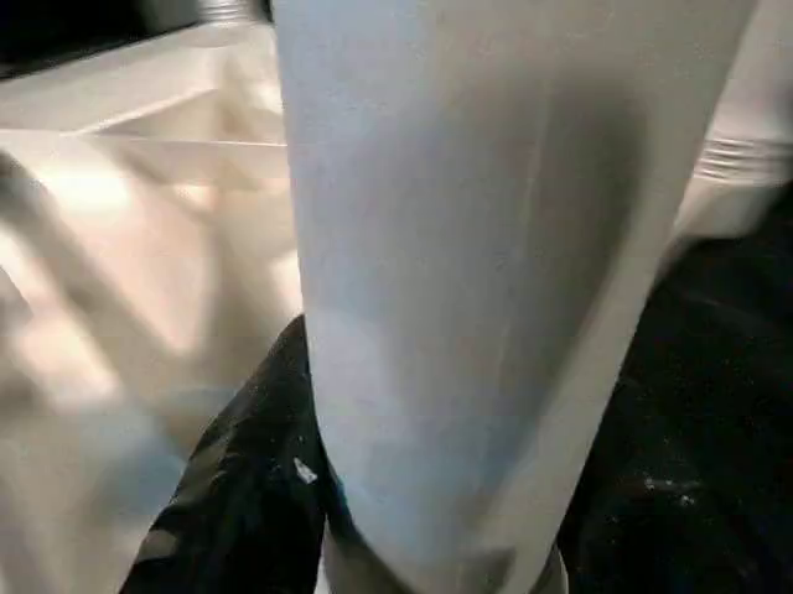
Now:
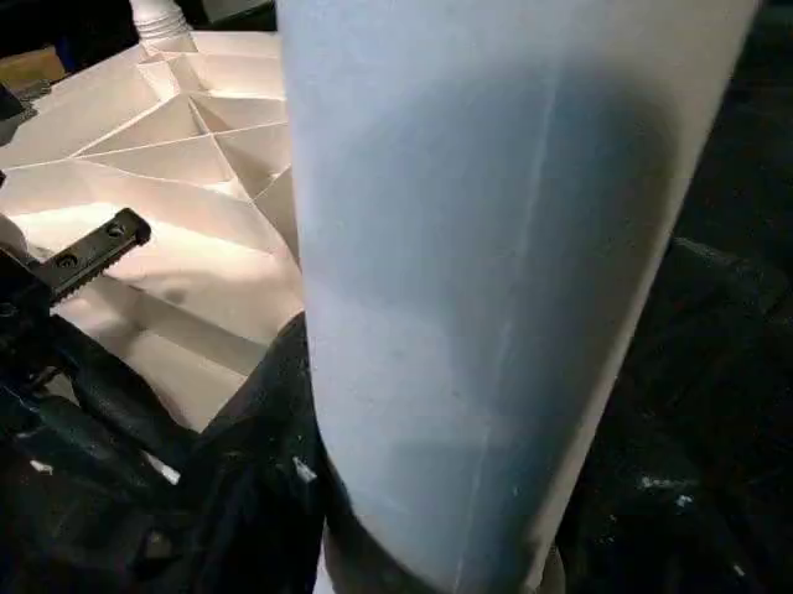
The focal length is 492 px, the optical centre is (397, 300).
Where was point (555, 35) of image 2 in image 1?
moved
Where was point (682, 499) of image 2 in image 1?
on the gripper
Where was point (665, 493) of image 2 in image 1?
on the gripper
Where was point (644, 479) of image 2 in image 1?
on the gripper
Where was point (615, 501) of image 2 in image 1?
on the gripper
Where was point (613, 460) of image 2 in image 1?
on the gripper
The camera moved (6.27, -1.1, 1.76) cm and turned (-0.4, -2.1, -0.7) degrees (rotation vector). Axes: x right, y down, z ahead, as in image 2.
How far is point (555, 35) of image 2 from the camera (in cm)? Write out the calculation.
In image 1: it moved, so can't triangulate
Depth by eye: about 4.0 cm
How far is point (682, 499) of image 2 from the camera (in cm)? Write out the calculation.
In image 1: it moves with the camera, so can't triangulate
Depth by eye: about 6.3 cm
